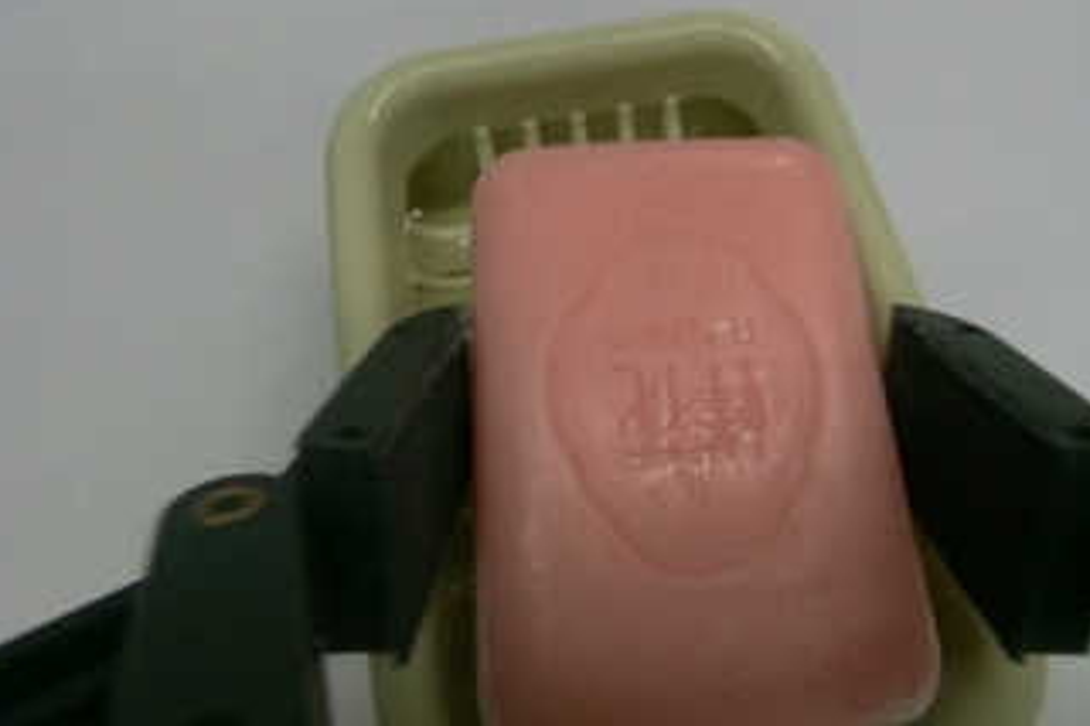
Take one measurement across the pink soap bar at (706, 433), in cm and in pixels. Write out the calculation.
Real size ≈ 4.3 cm
Edge pixels: (479, 436), (888, 431)
Size in pixels = √((888 − 479)² + (436 − 431)²) = 409 px
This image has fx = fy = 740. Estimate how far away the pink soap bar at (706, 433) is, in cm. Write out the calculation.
Depth = focal length × real size / size in pixels = 740 × 4.3 / 409 = 7.8 cm
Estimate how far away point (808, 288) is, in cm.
8.1
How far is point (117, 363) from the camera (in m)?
0.140
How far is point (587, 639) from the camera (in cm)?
7.0
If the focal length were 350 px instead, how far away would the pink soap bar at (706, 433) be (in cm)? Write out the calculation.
Depth = focal length × real size / size in pixels = 350 × 4.3 / 409 = 3.7 cm
